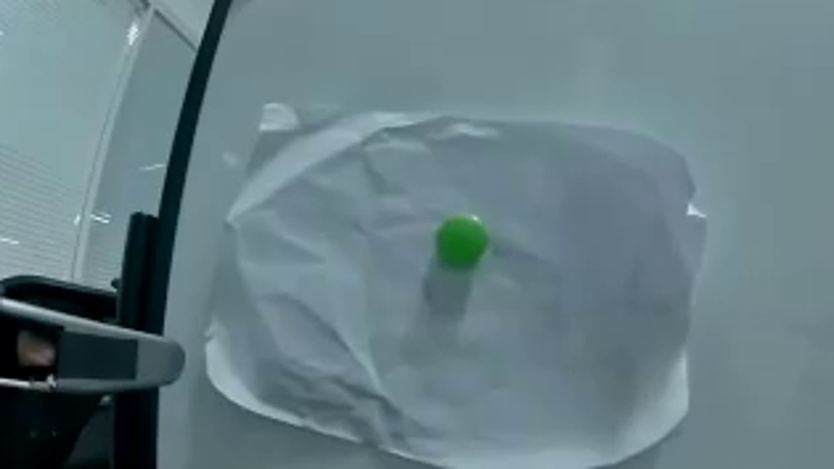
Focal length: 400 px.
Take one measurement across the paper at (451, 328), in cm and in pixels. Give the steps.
Real size ≈ 21.0 cm
Edges: (438, 466), (473, 120)
Apparent size = sqrt((473 - 438)^2 + (466 - 120)^2) = 348 px
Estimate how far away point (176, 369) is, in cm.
19.9
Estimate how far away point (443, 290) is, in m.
0.23
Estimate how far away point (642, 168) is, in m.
0.21
